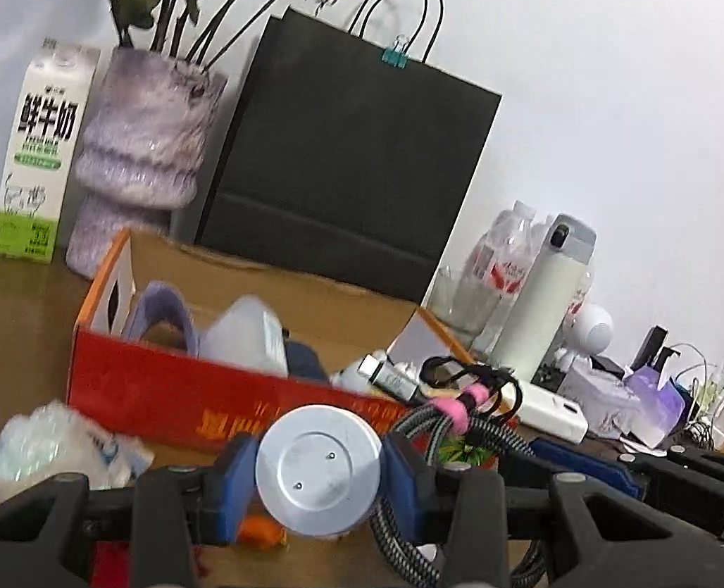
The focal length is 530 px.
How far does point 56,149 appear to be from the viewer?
45.6cm

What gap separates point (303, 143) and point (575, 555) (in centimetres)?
49.6

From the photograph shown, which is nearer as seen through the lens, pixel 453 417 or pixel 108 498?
pixel 108 498

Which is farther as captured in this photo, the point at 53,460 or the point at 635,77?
the point at 635,77

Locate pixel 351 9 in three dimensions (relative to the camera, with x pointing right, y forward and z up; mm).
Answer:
(-7, 571, 344)

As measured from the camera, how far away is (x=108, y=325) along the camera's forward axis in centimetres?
35.9

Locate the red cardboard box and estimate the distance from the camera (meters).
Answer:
(186, 387), 0.305 meters

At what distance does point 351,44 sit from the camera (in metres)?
0.504

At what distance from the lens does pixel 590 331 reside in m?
0.760

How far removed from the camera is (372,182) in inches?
21.63

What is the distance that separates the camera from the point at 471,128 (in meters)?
0.543

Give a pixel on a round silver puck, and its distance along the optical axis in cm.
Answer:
[317,473], 13.2 cm

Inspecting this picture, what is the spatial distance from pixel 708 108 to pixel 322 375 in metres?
0.836

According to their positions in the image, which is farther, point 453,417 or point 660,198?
point 660,198

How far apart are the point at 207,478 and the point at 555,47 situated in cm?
74.2

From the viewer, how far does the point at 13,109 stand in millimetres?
507

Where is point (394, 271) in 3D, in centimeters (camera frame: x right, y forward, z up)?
(3.6, 58.1, 2.5)

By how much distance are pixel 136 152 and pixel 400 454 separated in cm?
43.1

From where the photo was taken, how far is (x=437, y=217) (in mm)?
569
